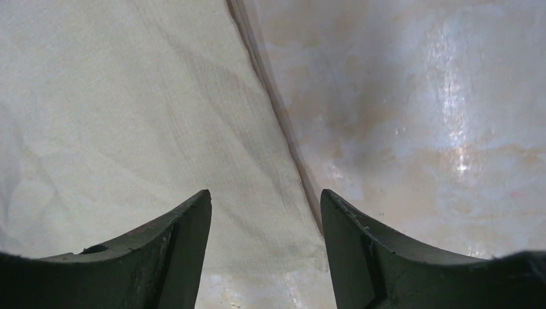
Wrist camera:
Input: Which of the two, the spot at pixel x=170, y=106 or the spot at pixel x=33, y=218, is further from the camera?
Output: spot at pixel x=33, y=218
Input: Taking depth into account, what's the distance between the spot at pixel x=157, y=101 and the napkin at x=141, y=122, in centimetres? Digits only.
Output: 2.4
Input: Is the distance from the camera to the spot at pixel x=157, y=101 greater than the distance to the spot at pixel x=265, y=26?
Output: yes
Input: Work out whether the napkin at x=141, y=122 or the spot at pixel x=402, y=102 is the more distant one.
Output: napkin at x=141, y=122
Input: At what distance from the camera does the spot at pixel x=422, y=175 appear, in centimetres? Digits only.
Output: 15.3
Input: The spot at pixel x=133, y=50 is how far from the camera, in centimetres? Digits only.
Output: 18.3
